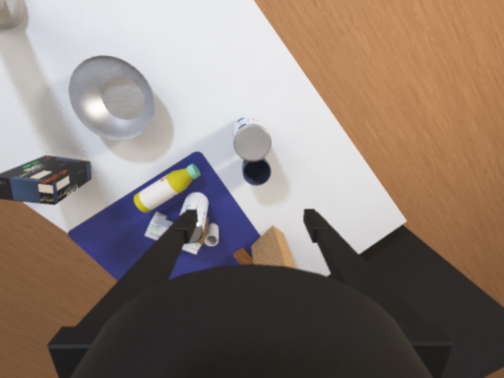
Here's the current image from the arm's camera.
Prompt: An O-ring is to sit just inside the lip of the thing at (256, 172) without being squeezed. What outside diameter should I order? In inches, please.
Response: 2.2 inches

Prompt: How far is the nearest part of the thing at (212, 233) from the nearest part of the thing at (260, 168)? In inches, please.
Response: 5.9 inches

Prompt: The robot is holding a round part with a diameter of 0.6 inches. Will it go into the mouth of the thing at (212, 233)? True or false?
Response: True

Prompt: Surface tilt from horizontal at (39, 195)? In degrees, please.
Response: 0 deg

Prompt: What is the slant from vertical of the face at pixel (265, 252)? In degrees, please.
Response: 0 deg

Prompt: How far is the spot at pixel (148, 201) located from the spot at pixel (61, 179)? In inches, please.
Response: 6.0 inches

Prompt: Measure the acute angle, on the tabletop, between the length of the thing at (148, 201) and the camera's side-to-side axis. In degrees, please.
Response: 31 deg

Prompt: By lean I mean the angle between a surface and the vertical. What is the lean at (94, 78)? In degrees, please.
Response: 42 deg

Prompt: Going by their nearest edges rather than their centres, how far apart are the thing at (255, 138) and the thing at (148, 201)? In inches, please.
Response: 4.0 inches

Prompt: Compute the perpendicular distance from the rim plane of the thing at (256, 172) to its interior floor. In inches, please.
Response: 2.5 inches

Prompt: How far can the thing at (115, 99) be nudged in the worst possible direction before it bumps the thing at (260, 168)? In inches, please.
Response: 7.5 inches

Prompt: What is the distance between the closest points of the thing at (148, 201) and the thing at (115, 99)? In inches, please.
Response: 3.8 inches

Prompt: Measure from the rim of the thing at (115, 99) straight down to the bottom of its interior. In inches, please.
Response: 1.9 inches

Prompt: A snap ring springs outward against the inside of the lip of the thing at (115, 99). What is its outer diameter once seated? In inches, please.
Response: 5.6 inches

